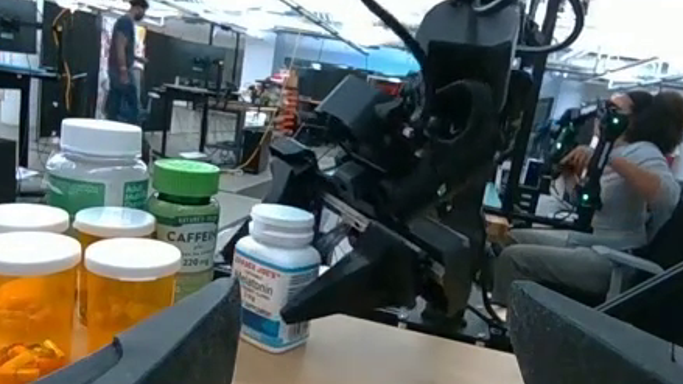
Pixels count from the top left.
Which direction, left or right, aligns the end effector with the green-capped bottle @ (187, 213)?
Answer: Left, judging by the image.
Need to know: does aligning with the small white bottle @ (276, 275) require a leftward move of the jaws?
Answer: Yes.
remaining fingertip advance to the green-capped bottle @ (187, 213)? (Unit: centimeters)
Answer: I'd say 21.5 cm.
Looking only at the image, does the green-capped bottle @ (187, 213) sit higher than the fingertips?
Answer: Yes.
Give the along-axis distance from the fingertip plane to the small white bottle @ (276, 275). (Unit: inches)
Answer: Roughly 6.9 in ahead of the tips.
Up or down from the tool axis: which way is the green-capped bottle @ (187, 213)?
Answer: Move down.
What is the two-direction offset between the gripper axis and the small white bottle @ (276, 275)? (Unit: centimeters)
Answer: The gripper should go 4.9 cm to the left and 8.1 cm down.
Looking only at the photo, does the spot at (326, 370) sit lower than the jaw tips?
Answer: Yes.
